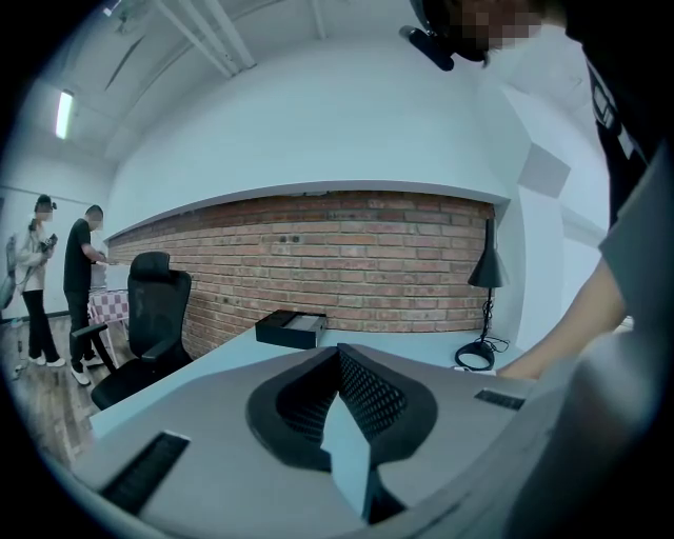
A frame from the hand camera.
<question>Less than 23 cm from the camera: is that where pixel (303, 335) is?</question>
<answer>nope</answer>
